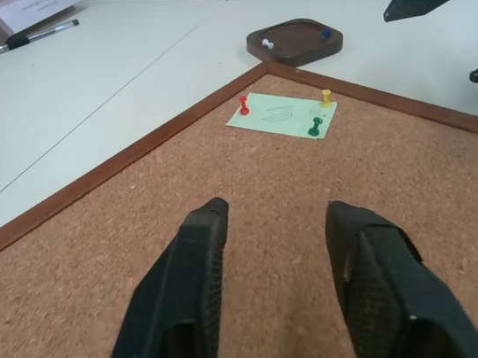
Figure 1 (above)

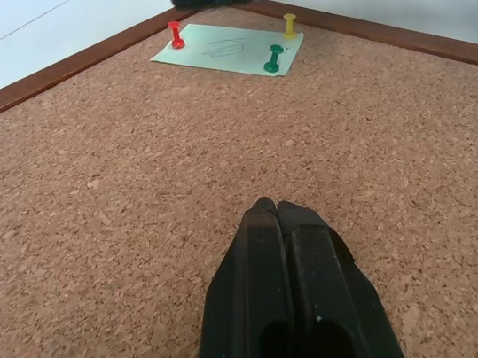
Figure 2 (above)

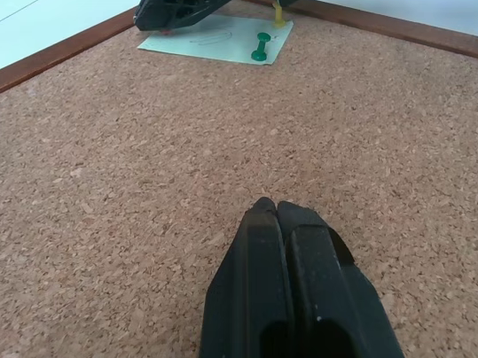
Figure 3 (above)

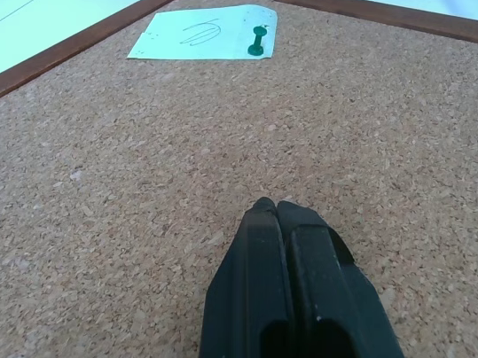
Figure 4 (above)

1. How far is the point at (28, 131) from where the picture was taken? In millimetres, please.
The point at (28, 131) sits about 152 mm away.
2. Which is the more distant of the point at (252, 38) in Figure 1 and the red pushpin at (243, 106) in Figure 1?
That's the point at (252, 38) in Figure 1.
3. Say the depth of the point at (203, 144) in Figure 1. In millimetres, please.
Approximately 258 mm.
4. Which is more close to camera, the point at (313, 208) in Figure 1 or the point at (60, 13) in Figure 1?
Going with the point at (313, 208) in Figure 1.
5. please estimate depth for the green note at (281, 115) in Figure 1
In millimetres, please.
Depth: 274 mm.
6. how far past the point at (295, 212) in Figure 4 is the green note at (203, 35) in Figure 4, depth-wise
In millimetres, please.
It's 96 mm farther away.
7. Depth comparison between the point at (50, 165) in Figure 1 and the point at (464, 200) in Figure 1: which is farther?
The farther one is the point at (50, 165) in Figure 1.
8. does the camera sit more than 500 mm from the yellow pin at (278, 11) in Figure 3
No
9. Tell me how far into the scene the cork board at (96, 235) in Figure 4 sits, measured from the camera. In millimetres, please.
Somewhere near 112 mm.
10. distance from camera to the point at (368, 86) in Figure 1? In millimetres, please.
Maybe 307 mm.
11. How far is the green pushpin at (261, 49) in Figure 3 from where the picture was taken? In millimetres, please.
176 mm.
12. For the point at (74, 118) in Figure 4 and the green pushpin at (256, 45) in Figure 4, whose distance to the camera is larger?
the green pushpin at (256, 45) in Figure 4
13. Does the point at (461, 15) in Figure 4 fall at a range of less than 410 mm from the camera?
Yes
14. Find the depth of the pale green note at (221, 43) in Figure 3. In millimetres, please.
It's 190 mm away.
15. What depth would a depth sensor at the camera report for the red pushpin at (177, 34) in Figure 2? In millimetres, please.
201 mm or so.
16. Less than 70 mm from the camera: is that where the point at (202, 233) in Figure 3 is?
No
